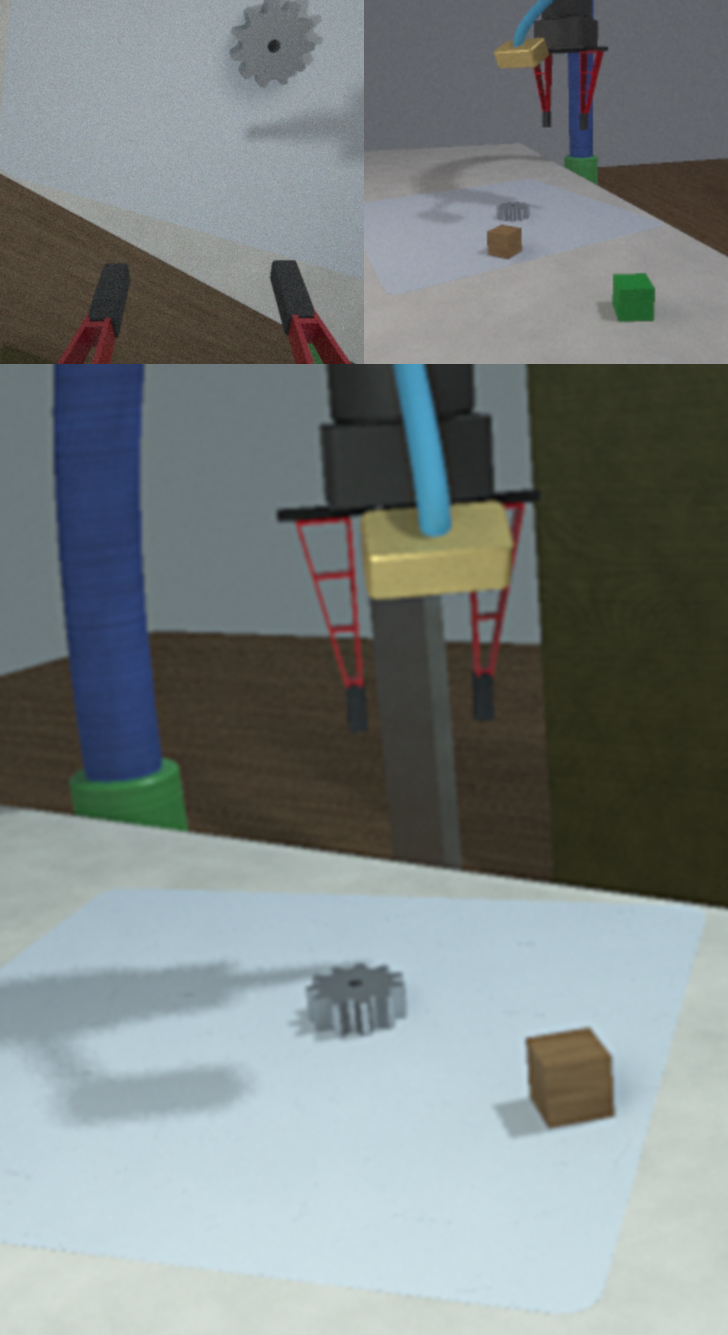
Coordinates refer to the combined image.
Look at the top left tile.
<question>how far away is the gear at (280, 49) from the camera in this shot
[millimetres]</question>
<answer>191 millimetres.</answer>
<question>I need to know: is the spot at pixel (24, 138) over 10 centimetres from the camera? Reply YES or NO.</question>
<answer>YES.</answer>
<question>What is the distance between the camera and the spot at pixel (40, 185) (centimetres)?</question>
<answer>26.6 centimetres.</answer>
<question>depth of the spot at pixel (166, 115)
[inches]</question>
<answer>9.2 inches.</answer>
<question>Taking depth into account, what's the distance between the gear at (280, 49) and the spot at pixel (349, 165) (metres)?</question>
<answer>0.121 metres.</answer>
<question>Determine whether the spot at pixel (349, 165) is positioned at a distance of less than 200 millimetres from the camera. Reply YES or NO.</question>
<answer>NO.</answer>
